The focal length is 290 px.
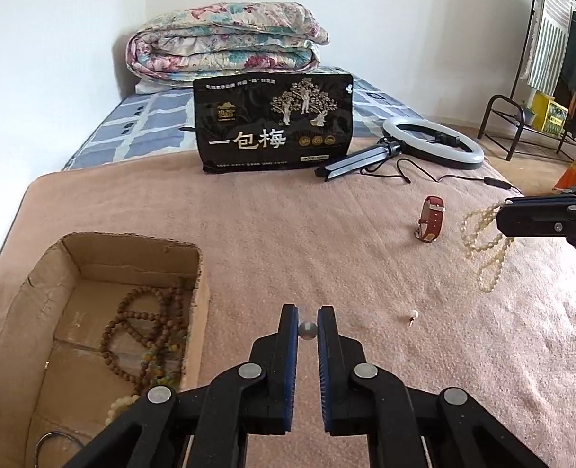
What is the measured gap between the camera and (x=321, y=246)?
0.327 m

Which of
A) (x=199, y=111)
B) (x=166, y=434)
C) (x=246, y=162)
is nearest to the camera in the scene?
(x=166, y=434)

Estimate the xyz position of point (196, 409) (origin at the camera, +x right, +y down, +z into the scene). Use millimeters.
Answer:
(-26, 48, 67)

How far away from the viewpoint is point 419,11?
4.068ft

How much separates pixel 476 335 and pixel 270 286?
21.7 cm

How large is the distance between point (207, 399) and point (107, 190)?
0.434 m

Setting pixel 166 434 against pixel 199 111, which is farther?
pixel 199 111

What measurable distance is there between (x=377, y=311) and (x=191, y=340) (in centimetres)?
17.2

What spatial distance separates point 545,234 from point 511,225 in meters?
0.022

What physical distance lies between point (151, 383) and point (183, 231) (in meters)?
0.190

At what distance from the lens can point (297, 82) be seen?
0.373 meters

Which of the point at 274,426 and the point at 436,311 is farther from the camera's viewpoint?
the point at 436,311

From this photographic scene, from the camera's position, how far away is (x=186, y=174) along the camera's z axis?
1.420ft

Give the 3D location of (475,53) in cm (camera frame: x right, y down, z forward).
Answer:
(129.6, -129.3, 144.7)

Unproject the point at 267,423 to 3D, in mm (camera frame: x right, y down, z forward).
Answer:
(-6, 50, 65)

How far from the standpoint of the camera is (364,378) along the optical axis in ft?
0.237

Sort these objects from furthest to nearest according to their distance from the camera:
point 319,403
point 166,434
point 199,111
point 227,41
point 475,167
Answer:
point 227,41
point 475,167
point 199,111
point 319,403
point 166,434

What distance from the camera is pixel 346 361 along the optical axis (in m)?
0.083

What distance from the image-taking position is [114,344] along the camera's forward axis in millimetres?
210

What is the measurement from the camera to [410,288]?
0.936 feet

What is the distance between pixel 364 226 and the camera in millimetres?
357

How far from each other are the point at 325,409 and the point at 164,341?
0.184m

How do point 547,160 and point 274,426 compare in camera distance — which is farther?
point 547,160
